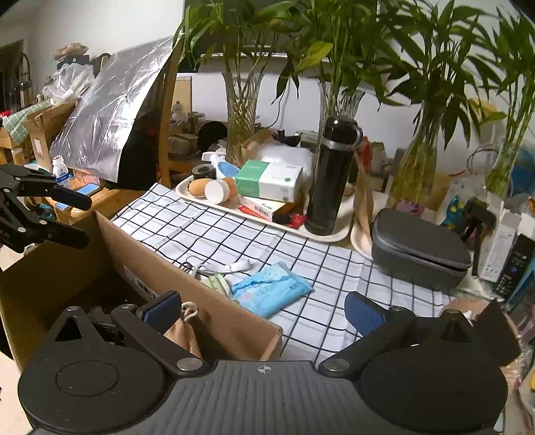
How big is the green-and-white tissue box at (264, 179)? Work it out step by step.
Real size ≈ 13.8 cm
Opposite edges: (236, 176), (300, 185)
Apparent size = √((300 - 236)² + (185 - 176)²) = 65 px
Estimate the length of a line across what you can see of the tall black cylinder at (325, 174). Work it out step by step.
Real size ≈ 6.3 cm
Opposite edges: (314, 172), (347, 180)
Apparent size = √((347 - 314)² + (180 - 172)²) = 34 px
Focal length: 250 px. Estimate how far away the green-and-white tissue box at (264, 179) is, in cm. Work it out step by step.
Depth = focal length · real size / apparent size = 250 · 13.8 / 65 = 53.1 cm
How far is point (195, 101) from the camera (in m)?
1.252
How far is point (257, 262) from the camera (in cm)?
44.6
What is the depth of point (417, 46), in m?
0.376
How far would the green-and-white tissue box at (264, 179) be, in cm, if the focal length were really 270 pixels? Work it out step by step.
Depth = focal length · real size / apparent size = 270 · 13.8 / 65 = 57.3 cm
